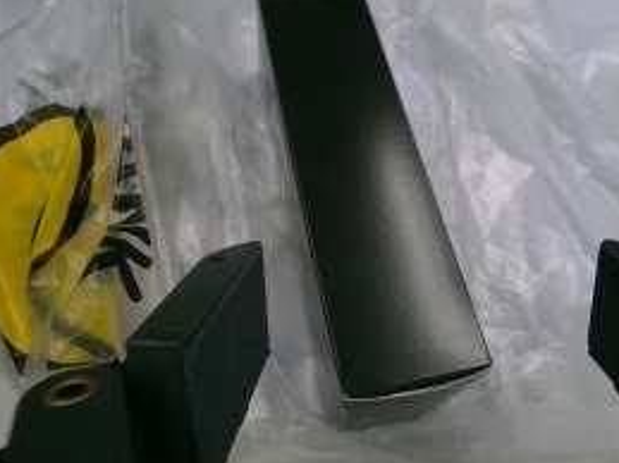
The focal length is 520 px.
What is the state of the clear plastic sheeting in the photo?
The plastic sheeting is spread out and wrinkled.

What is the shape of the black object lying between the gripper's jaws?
It is a long, narrow rectangular box.

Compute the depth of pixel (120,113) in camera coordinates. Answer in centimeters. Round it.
22 centimeters

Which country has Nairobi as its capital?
Kenya

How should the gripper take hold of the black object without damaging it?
It should close gently on the two long sides, using only enough force to prevent slipping.

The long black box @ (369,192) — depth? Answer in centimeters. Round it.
18 centimeters

